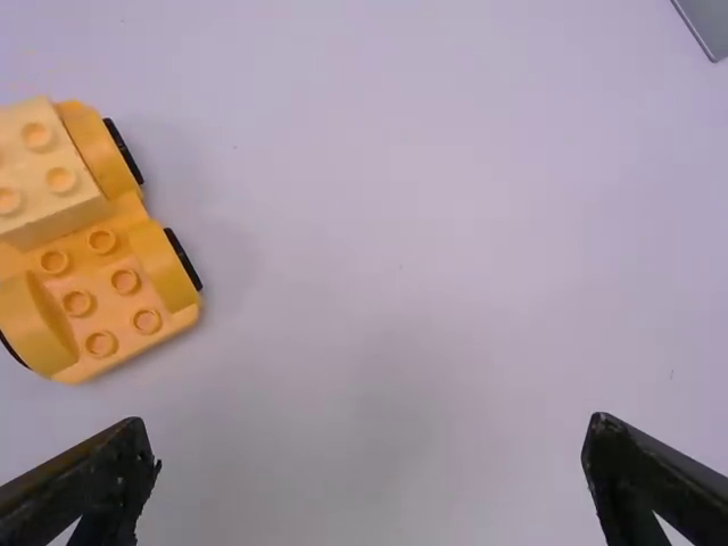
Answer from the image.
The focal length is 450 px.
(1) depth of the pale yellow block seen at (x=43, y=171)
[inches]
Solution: That's 5.4 in.
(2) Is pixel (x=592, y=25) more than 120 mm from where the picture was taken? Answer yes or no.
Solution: Yes
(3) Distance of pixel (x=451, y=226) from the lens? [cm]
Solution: Its depth is about 21.8 cm.
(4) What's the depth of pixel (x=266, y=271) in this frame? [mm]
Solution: Depth: 190 mm.
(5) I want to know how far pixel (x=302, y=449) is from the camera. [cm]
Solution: Close to 17.9 cm.
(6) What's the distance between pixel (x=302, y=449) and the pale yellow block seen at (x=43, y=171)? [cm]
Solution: approx 13.3 cm
